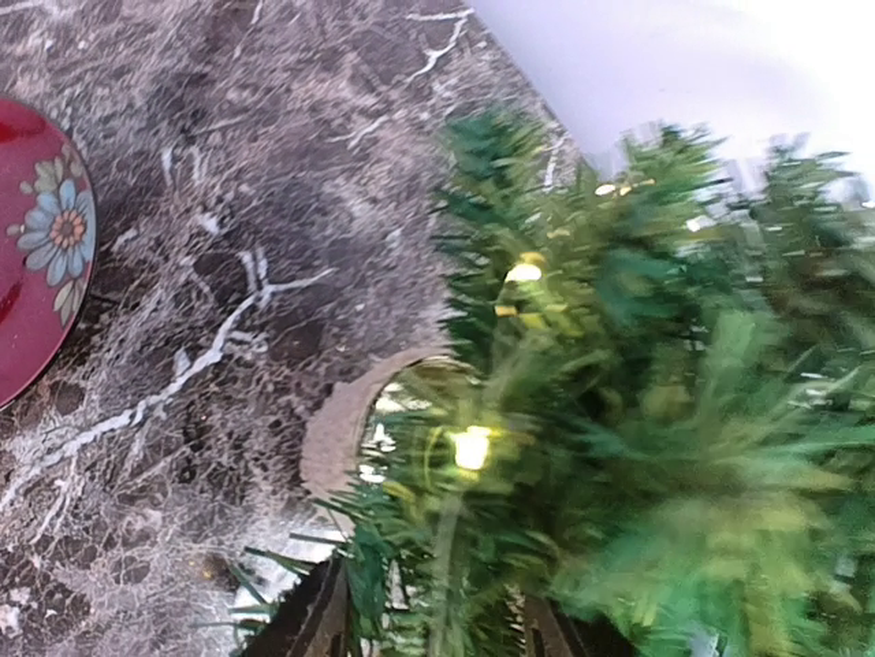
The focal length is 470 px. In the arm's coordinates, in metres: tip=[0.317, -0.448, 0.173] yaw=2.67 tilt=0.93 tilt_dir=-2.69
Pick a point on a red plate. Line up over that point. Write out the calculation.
Red plate: pixel (47, 197)
Going straight down, the gripper lands at: (240, 509)
Gap right in the image ≈ -0.117 m
Gap up in the image ≈ 0.133 m
Image right, in the arm's axes = (cos(yaw), sin(yaw)) = (cos(2.67), sin(2.67)) = (-0.891, 0.454)
Image up, in the arm's axes = (-sin(yaw), cos(yaw)) = (-0.454, -0.891)
Move = gap right × image right + gap up × image up = -0.117 × (-0.891, 0.454) + 0.133 × (-0.454, -0.891) = (0.044, -0.172) m
New position = tip + move = (0.317, -0.448) + (0.044, -0.172) = (0.361, -0.620) m
Distance to move = √(0.044² + (-0.172)²) = 0.178 m
Lined up before moving (within 0.02 m)? 0.178 ≥ 0.02, so no
